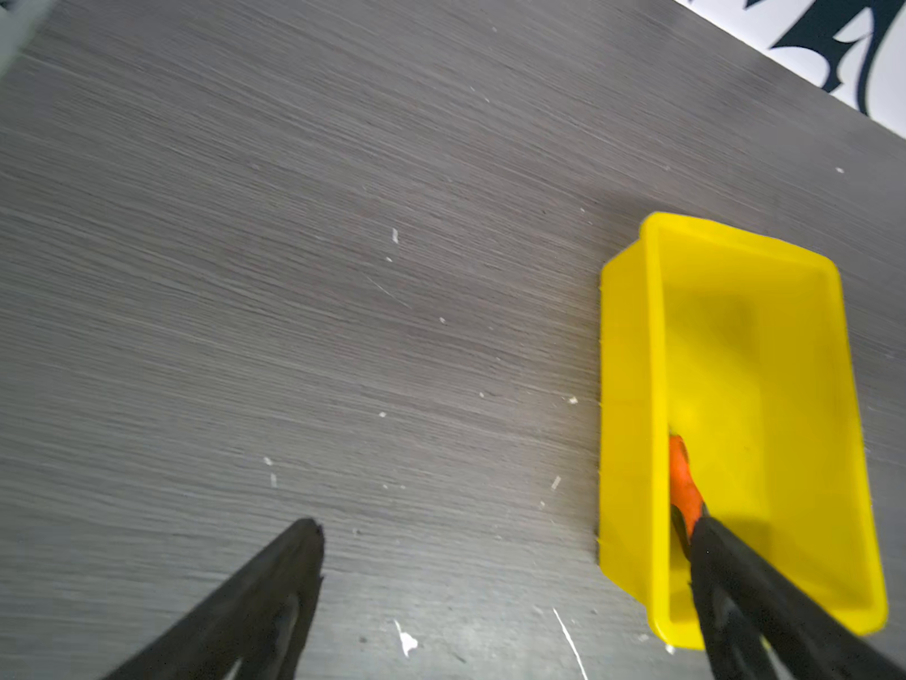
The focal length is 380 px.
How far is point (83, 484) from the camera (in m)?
0.201
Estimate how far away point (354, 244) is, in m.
0.273
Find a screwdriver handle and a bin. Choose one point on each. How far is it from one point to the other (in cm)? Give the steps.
Screwdriver handle: pixel (683, 477), depth ≈ 28.8 cm
Bin: pixel (629, 412), depth ≈ 24.9 cm
Offset in the image plane ≈ 7.7 cm
Depth offset = 28.8 - 24.9 = 3.9 cm
Distance = √(offset in the image plane² + depth offset²) = √(7.7² + 3.9²) = 8.6 cm
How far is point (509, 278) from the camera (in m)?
0.301
